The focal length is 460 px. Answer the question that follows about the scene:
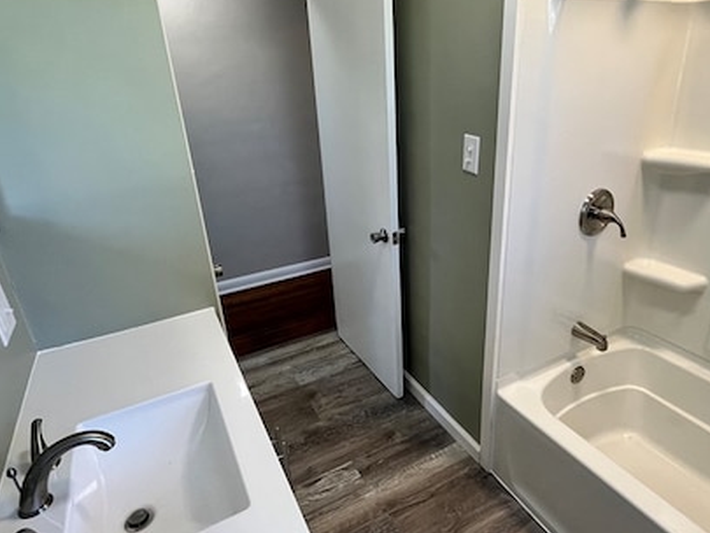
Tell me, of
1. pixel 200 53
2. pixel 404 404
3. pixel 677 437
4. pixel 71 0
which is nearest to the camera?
pixel 71 0

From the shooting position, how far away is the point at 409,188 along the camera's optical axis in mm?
1830

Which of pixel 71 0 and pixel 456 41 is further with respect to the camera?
pixel 456 41

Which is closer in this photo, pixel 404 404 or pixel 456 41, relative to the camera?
pixel 456 41

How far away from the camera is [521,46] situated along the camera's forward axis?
116cm

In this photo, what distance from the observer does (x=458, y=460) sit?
6.03 feet

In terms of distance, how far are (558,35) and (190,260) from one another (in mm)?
1255

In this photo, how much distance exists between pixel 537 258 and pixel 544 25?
27.2 inches

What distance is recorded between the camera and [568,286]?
1587 millimetres

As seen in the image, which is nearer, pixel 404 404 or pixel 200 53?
pixel 404 404

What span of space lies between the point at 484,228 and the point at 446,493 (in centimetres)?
100

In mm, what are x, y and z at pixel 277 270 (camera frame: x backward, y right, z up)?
(-3410, -541, -28)

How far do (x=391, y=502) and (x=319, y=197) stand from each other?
222cm

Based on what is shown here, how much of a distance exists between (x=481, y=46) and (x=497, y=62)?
0.09m

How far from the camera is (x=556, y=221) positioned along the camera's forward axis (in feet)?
4.75

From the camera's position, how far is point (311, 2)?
2022mm

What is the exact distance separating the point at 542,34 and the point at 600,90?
0.97ft

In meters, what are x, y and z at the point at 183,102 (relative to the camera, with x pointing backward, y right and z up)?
(-2.81, -1.00, 0.98)

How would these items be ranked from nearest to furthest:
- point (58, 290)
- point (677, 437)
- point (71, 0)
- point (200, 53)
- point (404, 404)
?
point (71, 0)
point (58, 290)
point (677, 437)
point (404, 404)
point (200, 53)

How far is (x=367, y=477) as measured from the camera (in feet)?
5.90

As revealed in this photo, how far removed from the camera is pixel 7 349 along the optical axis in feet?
3.80

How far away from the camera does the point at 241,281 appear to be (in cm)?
330

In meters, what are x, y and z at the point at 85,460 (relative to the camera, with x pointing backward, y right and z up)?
(-1.06, -0.58, -0.42)
